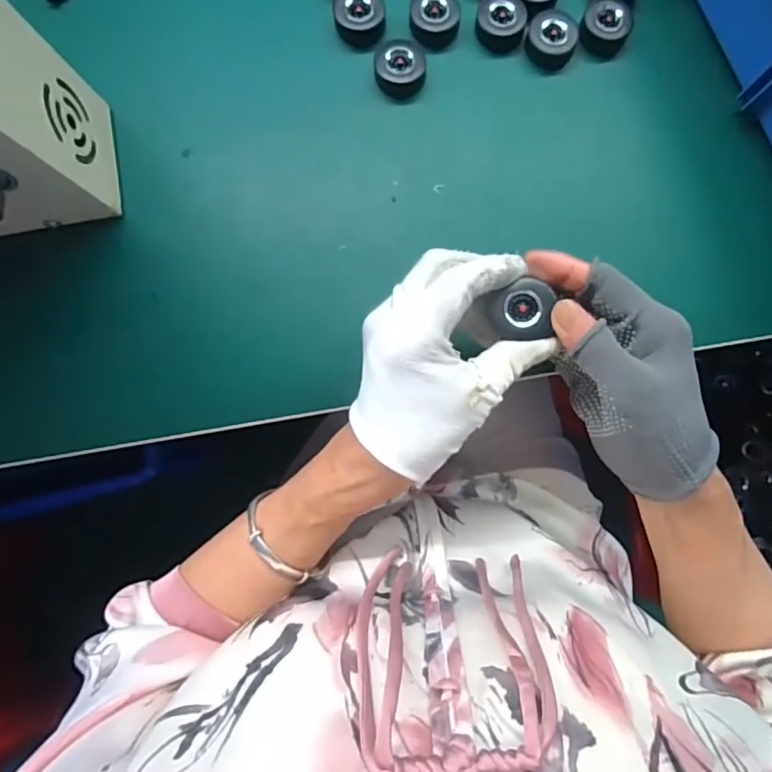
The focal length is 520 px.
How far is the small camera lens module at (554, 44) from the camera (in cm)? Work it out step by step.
Endpoints: (551, 9), (551, 72)
Physical size ~ 4.8 cm
Size in the image = 72 - 9 = 63 px
Distance = focal length * physical size / size in the image = 520 * 4.8 / 63 = 39.6 cm
